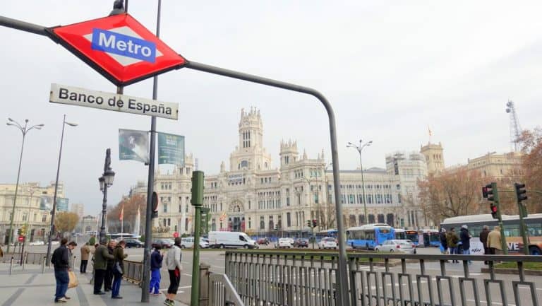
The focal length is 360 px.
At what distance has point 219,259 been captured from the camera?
2788 cm

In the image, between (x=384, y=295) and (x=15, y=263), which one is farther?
(x=15, y=263)

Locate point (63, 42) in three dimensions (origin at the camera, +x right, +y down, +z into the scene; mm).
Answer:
(-2408, -1280, 4156)

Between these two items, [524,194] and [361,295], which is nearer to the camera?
[361,295]

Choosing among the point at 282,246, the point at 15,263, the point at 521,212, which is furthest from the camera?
the point at 282,246

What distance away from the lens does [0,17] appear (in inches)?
152

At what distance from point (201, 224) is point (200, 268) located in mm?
967

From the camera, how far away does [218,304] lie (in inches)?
282

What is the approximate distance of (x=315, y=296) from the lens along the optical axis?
18.4ft

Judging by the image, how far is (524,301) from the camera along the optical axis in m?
4.25

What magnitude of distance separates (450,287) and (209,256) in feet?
96.3

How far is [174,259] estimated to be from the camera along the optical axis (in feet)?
34.0

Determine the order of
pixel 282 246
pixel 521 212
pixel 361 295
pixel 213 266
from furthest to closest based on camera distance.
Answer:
pixel 282 246
pixel 213 266
pixel 521 212
pixel 361 295

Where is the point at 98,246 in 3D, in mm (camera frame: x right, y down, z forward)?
(-5735, 3120, 11883)

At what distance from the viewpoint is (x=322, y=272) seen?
18.7 ft

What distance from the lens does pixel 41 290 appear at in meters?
13.3

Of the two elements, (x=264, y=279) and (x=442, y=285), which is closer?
(x=442, y=285)

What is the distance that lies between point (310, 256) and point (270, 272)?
1.05m

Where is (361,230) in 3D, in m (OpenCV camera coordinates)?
(11.07, 9.47, 43.62)

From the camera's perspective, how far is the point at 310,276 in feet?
19.0

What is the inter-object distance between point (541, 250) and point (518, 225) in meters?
4.01

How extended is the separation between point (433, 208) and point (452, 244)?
1812 inches

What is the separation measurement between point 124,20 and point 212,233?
169ft
